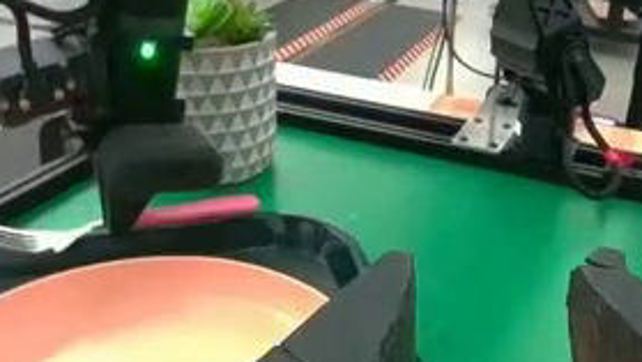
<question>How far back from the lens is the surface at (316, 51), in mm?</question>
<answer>3566 mm</answer>
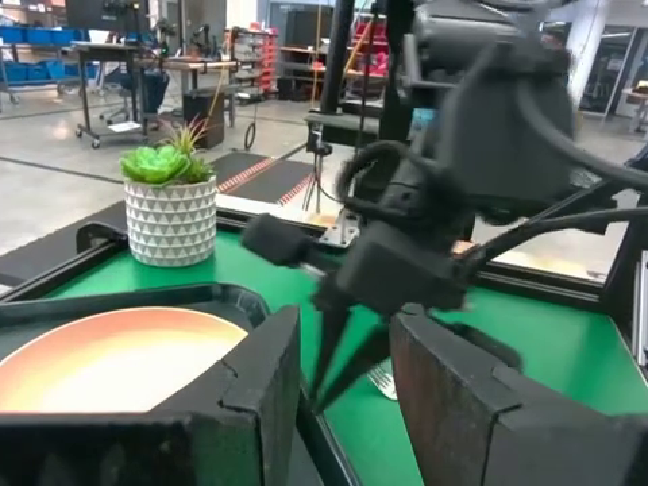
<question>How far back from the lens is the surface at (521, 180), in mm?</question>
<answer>212 mm</answer>
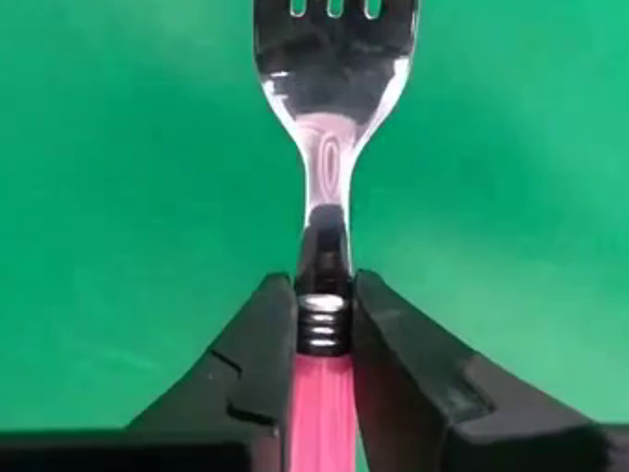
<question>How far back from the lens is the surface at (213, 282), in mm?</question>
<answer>163 mm</answer>
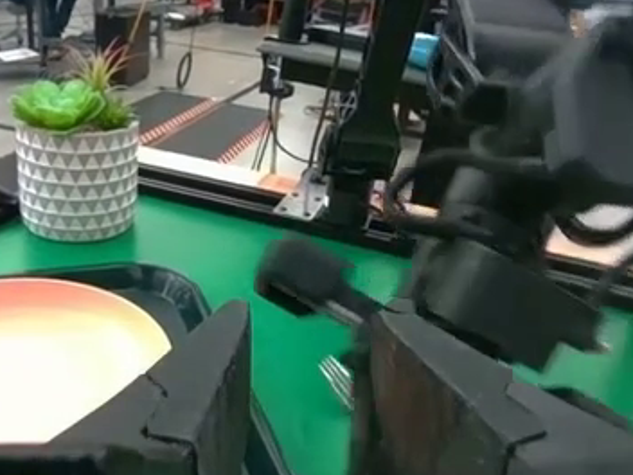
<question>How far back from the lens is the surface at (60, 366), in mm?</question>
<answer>459 mm</answer>
